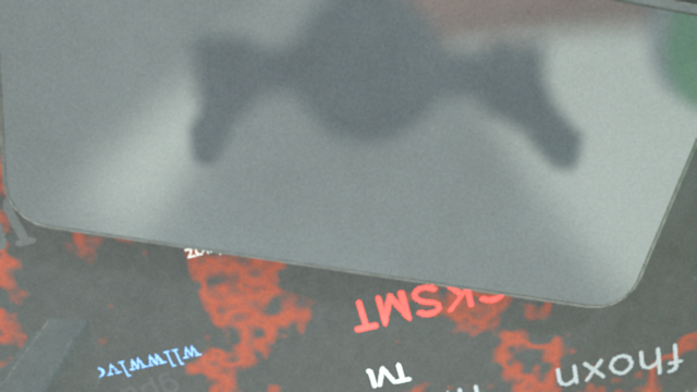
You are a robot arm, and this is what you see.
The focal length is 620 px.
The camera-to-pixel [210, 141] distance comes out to 0.14m.
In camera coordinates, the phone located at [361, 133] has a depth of 0.14m.
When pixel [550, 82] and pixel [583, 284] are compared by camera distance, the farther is pixel [583, 284].
